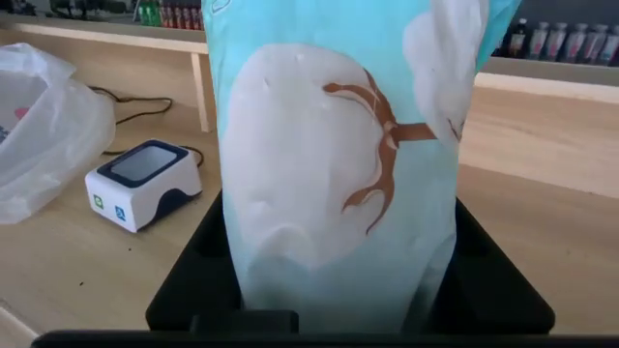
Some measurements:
true distance the scanner near (143,182) to the point at (205,143) (centimeters):
23.8
camera-to-point at (63,80) distance (centimeters):
45.1
the scanner near (143,182) range from camera (centimeters):
36.8
estimated 3D distance, the point at (192,145) to the point at (561,202) (centimeters):
61.1
camera-to-point at (192,145) distance (centimeters):
59.2
the point at (561,202) camera range (centimeters):
46.8
